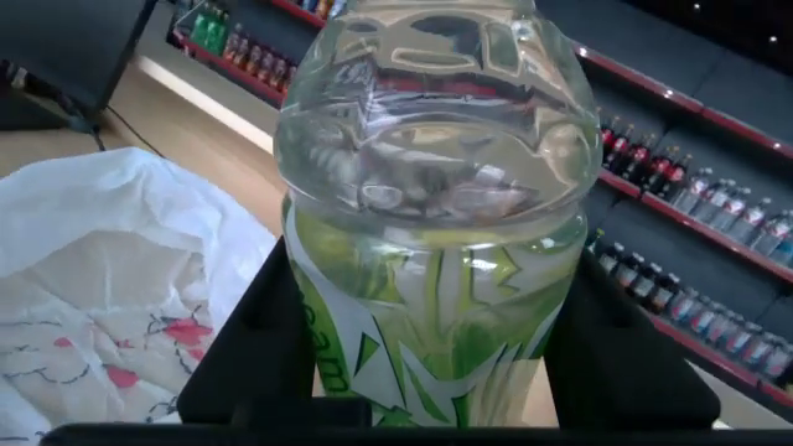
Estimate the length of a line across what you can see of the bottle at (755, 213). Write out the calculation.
Actual size ≈ 20.6 cm
Edge pixels: (734, 239), (768, 198)
Size in pixels = √((768 − 734)² + (239 − 198)²) = 53 px
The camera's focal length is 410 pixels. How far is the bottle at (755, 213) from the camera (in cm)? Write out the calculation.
Depth = focal length × actual size / size in pixels = 410 × 20.6 / 53 = 159.4 cm
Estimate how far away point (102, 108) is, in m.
0.505
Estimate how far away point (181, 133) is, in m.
0.643
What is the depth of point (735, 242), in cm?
160.1
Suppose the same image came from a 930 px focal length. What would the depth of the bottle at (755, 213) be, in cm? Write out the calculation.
Depth = focal length × actual size / size in pixels = 930 × 20.6 / 53 = 361.5 cm
